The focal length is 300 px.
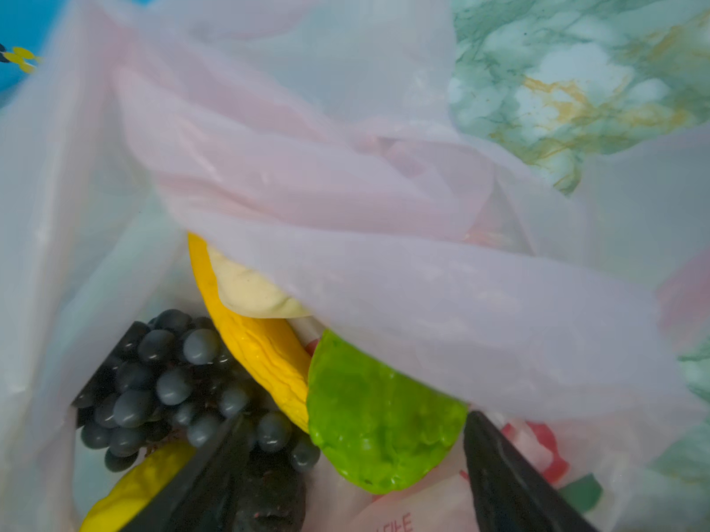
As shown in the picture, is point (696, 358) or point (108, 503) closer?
point (696, 358)

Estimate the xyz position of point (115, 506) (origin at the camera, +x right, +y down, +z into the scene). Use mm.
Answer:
(-123, 116, 155)

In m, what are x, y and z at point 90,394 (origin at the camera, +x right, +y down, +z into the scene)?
(-0.146, 0.066, 0.165)

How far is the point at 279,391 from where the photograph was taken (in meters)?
0.168

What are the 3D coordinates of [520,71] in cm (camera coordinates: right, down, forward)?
(8.8, -9.8, 15.6)

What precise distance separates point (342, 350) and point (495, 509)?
6.7 centimetres

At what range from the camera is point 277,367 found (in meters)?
0.170

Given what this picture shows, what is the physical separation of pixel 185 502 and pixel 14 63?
0.452m

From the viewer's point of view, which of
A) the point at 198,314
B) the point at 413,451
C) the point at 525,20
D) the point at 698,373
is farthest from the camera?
the point at 198,314

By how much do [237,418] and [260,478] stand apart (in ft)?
0.331

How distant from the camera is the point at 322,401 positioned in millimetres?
121

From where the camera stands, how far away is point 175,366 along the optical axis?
6.77 inches

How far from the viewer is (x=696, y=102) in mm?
135

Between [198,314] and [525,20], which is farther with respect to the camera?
[198,314]

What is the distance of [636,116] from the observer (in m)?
0.142

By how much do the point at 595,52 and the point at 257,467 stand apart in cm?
26.9

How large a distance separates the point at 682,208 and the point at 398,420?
0.156 metres

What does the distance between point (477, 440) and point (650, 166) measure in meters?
0.150

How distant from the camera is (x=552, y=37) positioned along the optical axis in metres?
0.152

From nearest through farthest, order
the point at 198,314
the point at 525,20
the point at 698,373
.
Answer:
the point at 698,373 → the point at 525,20 → the point at 198,314

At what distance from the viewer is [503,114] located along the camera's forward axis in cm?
15.8

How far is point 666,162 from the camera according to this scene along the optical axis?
138mm

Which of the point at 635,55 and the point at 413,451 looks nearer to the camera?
the point at 413,451
